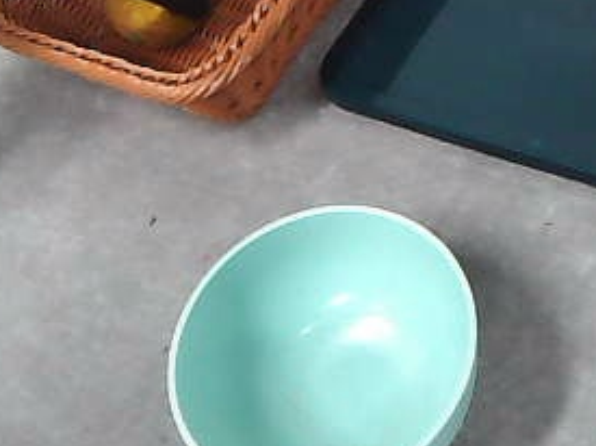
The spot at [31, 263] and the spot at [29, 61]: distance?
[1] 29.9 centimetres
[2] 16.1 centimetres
2
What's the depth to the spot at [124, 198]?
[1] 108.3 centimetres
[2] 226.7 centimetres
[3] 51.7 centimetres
3
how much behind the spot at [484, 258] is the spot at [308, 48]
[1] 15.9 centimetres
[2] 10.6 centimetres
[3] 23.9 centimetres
2
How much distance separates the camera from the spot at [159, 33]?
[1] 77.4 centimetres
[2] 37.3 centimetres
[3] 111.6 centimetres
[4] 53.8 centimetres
4
